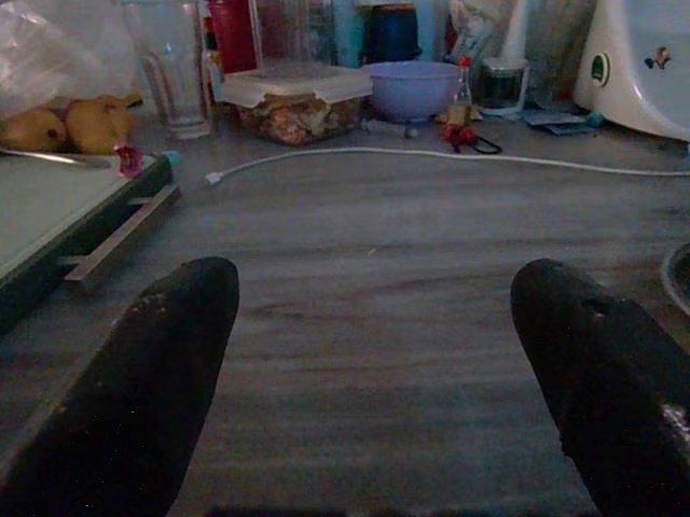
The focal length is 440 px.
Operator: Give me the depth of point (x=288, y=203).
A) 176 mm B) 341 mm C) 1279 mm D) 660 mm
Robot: B
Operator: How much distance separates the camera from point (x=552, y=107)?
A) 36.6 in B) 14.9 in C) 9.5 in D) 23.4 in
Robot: D
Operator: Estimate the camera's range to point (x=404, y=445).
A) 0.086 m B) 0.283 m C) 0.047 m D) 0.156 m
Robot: D
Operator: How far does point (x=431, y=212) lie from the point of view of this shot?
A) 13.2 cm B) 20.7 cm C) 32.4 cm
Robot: C
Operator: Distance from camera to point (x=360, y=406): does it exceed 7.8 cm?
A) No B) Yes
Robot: B
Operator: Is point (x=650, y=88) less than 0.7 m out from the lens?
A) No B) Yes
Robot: B
